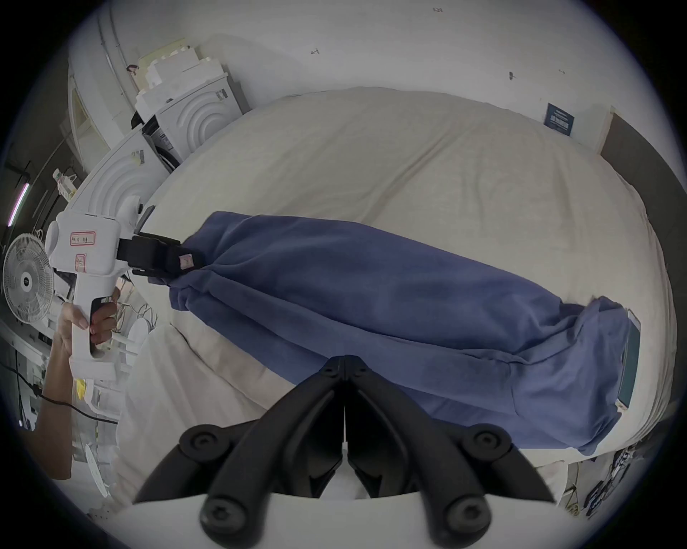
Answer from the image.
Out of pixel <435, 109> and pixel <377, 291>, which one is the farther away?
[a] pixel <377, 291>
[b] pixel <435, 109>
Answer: [b]
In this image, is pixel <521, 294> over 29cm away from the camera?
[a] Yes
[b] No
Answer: [b]
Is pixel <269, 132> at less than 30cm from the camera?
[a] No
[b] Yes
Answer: [a]
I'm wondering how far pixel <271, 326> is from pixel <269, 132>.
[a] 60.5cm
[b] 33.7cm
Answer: [a]
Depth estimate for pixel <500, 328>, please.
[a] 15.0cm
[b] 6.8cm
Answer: [a]
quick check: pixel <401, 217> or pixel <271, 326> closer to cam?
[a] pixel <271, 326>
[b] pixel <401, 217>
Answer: [a]
